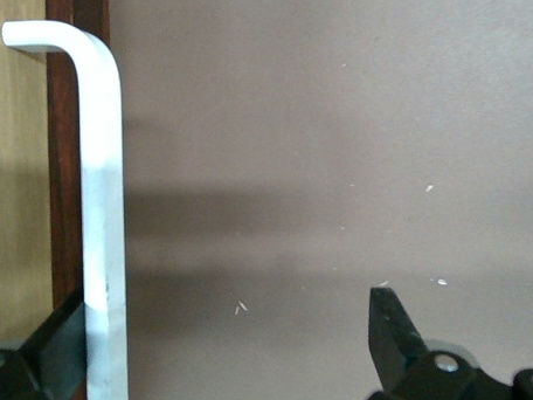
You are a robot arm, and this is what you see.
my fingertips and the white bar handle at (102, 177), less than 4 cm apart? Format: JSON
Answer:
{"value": false}
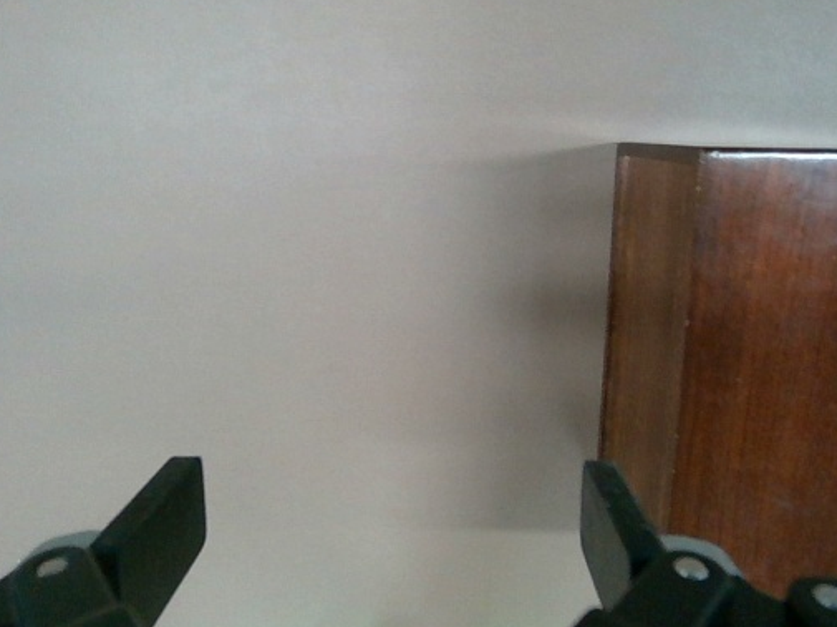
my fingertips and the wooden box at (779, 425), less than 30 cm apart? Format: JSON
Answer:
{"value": false}
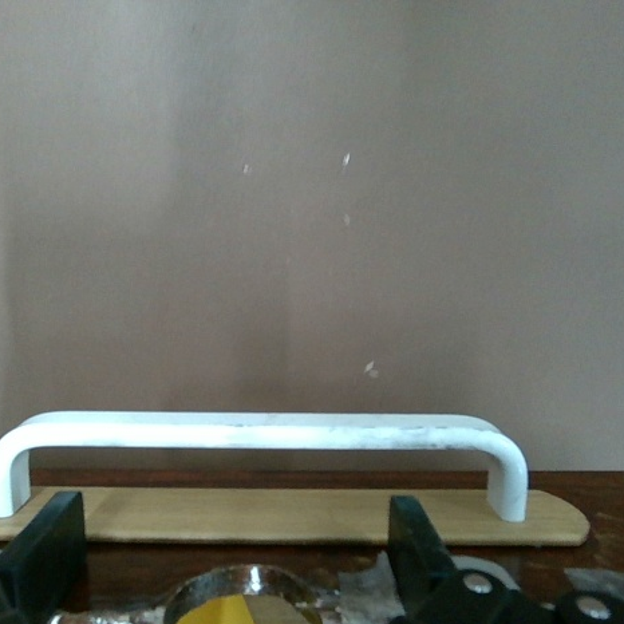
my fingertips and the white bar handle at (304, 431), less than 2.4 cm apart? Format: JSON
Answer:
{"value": false}
